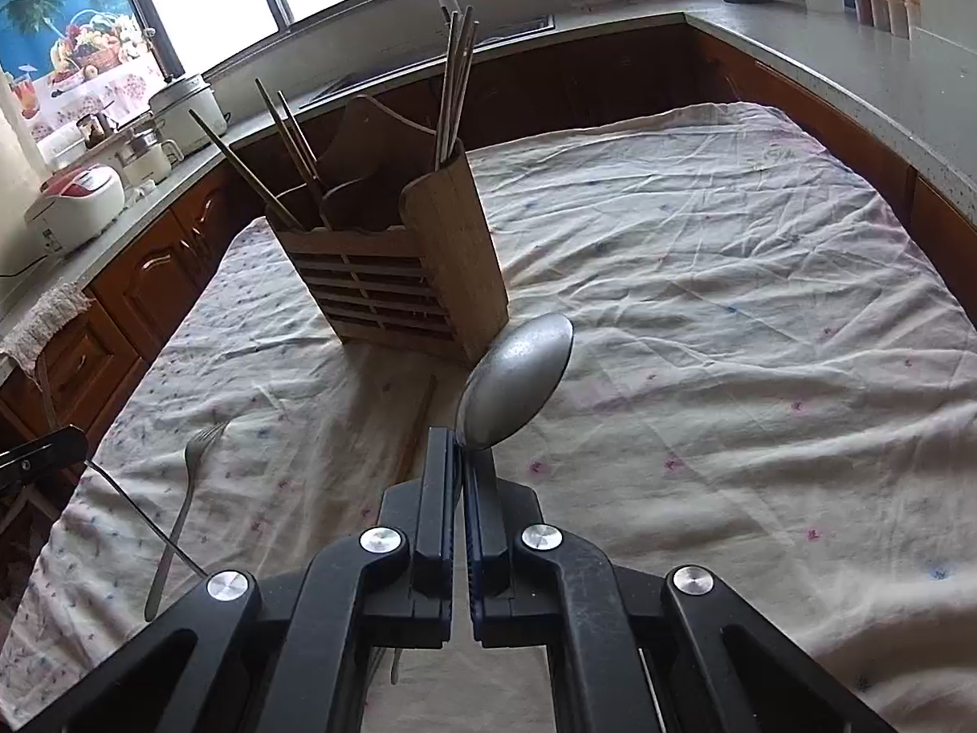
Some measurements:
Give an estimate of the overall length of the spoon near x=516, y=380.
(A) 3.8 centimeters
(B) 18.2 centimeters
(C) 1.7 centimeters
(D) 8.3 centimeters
A
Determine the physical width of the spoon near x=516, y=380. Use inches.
0.7 inches
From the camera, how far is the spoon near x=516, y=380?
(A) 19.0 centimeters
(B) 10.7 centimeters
B
